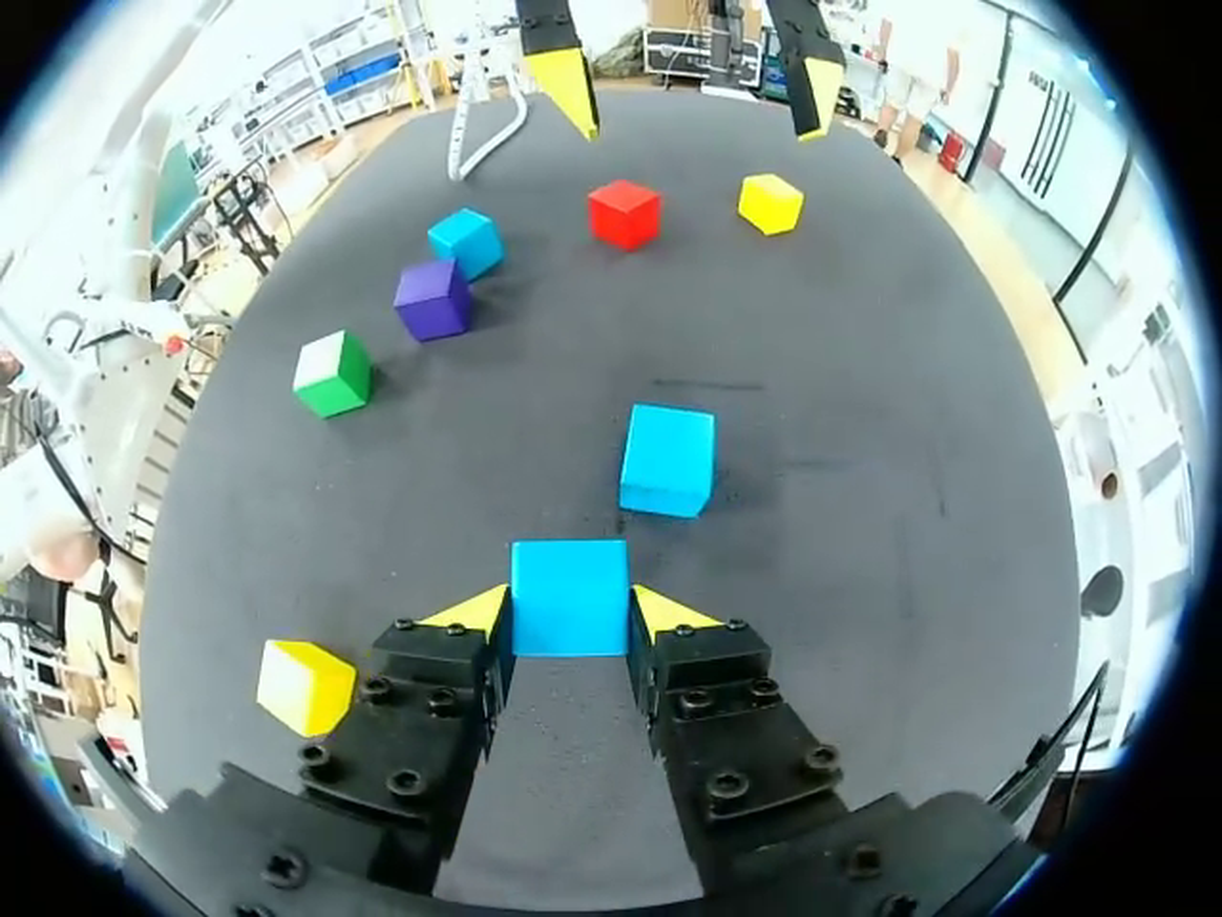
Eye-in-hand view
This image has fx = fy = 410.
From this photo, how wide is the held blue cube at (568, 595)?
Around 2.9cm.
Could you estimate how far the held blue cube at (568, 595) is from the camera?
Around 9.4cm.
